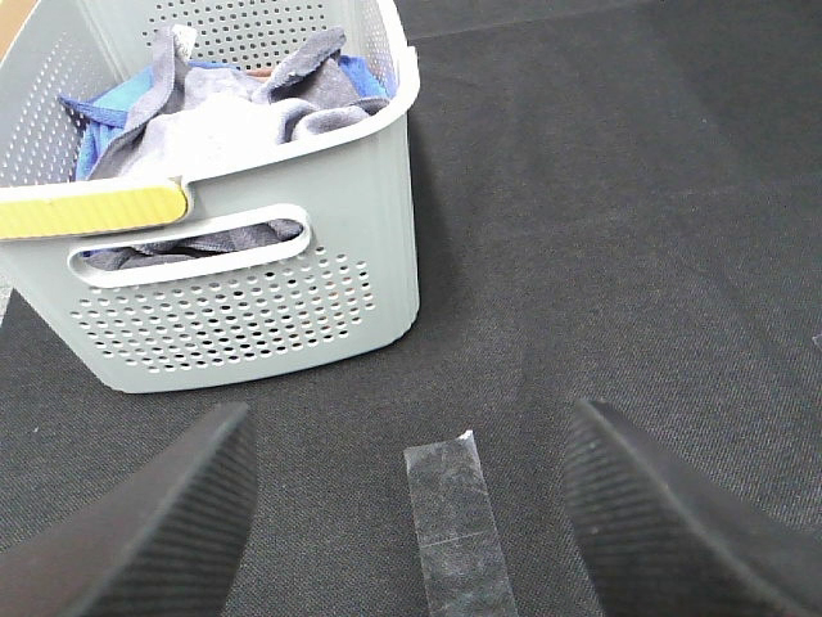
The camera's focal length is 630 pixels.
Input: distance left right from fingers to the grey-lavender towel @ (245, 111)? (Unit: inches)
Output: 4.2 inches to the left
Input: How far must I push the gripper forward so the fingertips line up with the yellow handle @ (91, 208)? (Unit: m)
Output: 0.176 metres
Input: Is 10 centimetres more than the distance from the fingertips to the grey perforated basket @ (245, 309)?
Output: No
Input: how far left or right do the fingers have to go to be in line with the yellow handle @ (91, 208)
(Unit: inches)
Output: 5.4 inches to the left
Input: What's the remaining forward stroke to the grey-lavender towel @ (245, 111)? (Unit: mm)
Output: 350 millimetres
